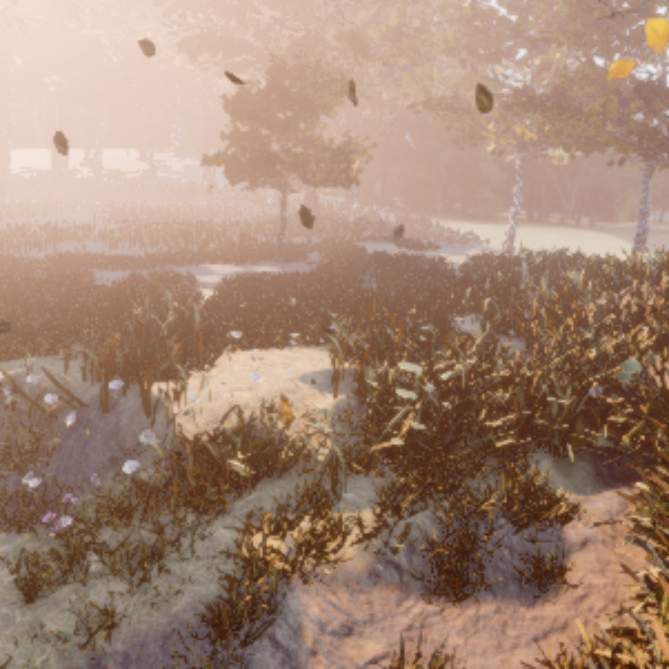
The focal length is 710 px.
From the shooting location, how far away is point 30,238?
37402mm

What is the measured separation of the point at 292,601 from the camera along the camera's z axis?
9078 mm

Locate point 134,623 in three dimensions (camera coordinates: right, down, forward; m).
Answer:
(-2.22, 3.19, 9.02)

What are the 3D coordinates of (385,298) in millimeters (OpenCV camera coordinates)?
(1659, -1232, 21895)

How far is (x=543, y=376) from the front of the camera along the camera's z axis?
46.5 feet

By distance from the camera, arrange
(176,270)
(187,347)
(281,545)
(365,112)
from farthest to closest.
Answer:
(365,112) → (176,270) → (187,347) → (281,545)

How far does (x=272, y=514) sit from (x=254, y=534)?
2.24 ft

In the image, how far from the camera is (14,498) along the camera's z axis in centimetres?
1244

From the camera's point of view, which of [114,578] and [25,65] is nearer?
[114,578]

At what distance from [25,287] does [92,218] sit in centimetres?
3017

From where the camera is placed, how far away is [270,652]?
8.26 m

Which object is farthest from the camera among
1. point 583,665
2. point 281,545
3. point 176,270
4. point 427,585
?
point 176,270

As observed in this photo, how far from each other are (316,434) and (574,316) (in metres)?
7.04

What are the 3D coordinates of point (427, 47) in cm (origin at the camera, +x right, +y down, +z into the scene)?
(627, -1918, 4456)

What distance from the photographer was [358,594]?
982 cm

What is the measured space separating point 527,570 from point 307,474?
4005mm

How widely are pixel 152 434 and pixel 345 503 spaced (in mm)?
3434

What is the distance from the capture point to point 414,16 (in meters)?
44.9

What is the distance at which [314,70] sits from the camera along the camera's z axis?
3033 centimetres

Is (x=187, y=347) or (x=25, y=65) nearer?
(x=187, y=347)

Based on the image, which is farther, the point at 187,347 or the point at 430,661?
the point at 187,347

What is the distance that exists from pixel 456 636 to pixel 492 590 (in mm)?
851

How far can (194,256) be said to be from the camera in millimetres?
31296
